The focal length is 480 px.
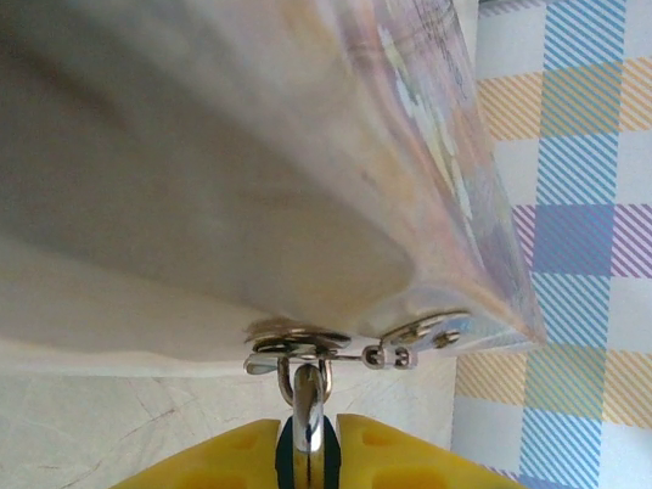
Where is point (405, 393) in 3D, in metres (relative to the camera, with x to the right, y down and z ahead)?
(0.074, 0.139, 0.443)

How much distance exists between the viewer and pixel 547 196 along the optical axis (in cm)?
63.1

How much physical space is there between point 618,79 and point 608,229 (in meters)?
0.18

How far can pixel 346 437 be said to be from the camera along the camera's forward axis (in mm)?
79

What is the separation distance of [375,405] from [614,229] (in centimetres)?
40.4

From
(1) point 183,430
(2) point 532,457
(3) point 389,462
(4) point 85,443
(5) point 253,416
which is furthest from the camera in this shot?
(2) point 532,457

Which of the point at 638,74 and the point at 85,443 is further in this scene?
the point at 638,74

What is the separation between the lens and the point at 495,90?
673mm

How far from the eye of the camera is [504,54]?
0.67 m

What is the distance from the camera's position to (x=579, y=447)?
590 millimetres

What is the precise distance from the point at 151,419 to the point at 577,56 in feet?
2.19

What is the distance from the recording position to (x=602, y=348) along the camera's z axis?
58.8 cm

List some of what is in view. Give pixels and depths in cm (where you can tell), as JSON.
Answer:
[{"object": "pink tin", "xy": [166, 152]}, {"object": "padlock", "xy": [309, 398], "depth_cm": 7.4}]

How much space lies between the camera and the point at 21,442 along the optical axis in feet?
0.46

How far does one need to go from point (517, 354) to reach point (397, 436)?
61.3cm

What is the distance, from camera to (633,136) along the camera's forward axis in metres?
0.59

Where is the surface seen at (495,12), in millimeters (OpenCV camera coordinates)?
(234, -320, 679)

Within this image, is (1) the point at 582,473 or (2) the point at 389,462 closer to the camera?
(2) the point at 389,462
